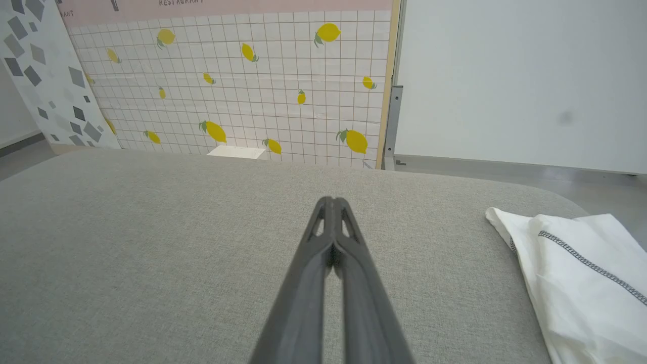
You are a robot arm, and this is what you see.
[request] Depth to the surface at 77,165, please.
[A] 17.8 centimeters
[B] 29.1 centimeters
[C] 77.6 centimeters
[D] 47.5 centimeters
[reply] D
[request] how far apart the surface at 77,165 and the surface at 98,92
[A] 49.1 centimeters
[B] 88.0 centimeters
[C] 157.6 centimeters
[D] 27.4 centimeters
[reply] B
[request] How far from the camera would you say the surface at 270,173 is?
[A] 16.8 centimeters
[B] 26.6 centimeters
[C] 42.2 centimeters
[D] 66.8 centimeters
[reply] C
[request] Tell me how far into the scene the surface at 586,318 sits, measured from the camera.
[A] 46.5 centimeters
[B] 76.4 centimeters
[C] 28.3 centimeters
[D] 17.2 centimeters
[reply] D
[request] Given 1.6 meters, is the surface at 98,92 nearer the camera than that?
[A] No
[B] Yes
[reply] B
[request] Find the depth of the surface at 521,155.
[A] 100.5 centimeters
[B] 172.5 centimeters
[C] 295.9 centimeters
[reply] A
